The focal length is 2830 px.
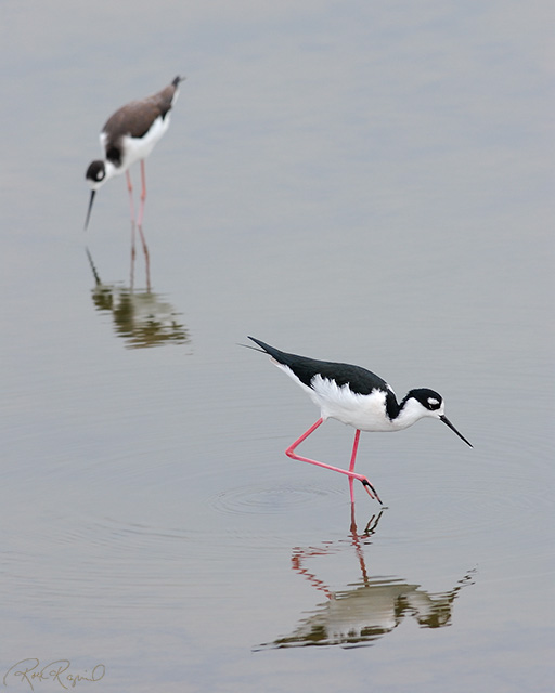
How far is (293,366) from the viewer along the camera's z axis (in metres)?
16.9

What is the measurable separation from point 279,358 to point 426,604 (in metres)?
4.65

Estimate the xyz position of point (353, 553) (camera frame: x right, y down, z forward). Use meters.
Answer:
(0.38, 1.03, 13.99)

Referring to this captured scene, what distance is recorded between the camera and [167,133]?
35.4 metres

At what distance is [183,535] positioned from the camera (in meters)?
14.4

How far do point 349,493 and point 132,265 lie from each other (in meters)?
10.7

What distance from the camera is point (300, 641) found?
476 inches

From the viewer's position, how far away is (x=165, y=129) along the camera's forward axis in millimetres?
32906

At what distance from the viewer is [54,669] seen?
11.8 metres

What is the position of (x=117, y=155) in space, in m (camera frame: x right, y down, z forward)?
(-1.76, -2.10, 31.09)

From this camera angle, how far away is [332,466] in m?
16.7

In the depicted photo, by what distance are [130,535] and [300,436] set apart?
2.57 m

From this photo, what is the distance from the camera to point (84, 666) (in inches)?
464

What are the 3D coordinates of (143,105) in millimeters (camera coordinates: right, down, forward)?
(-1540, -2775, 32562)

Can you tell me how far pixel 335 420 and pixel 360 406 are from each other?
10.0ft

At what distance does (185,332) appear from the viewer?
21953mm

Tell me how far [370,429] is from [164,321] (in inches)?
265
